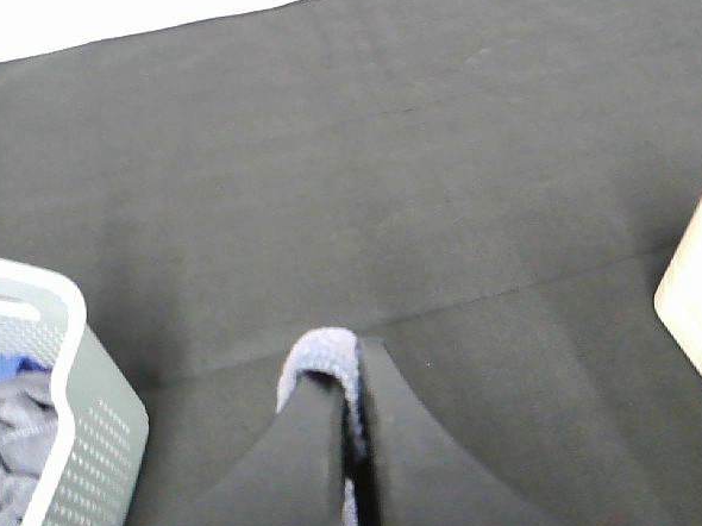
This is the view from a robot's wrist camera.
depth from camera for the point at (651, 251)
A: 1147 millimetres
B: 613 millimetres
B
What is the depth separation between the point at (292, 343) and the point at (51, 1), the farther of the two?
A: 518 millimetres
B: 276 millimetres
B
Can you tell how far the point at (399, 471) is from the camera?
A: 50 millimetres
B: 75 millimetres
B
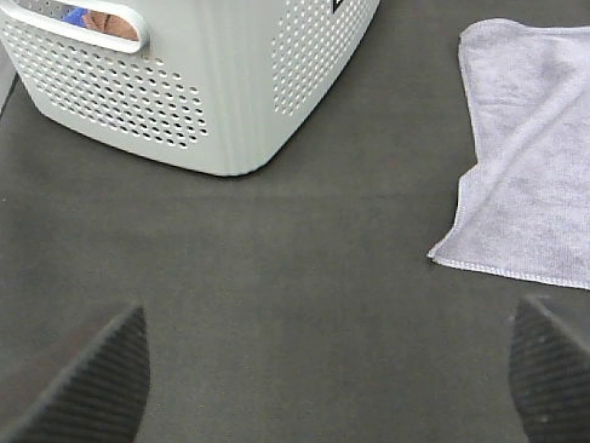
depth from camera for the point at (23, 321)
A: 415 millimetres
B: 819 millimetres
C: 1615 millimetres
A
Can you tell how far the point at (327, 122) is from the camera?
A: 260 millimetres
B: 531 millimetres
B
